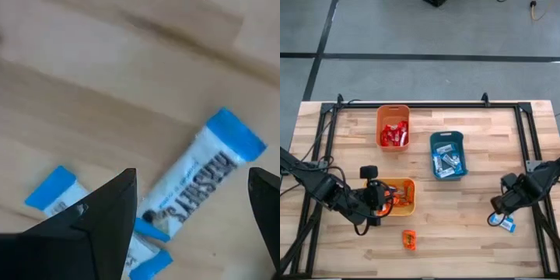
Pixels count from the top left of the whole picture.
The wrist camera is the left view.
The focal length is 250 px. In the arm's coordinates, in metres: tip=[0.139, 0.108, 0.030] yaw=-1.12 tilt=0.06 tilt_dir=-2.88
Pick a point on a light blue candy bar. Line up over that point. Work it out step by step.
Light blue candy bar: at (196, 183)
Where the gripper would land: (196, 151)
Error right in the picture: about 0.001 m
Error up in the picture: about -0.018 m
Picture right, in the arm's axes = (cos(yaw), sin(yaw)) = (cos(-1.12), sin(-1.12)) = (0.436, -0.900)
Picture up, in the arm's axes = (-sin(yaw), cos(yaw)) = (0.900, 0.436)
Move = error right * picture right + error up * picture up = 0.001 * (0.436, -0.900) + (-0.018) * (0.900, 0.436) = (-0.016, -0.009) m
Target = tip + move = (0.139, 0.108) + (-0.016, -0.009) = (0.123, 0.099) m
Distance to move = sqrt((-0.016)^2 + (-0.009)^2) = 0.018 m
Already lined up (within 0.02 m)? 0.018 < 0.02, so yes
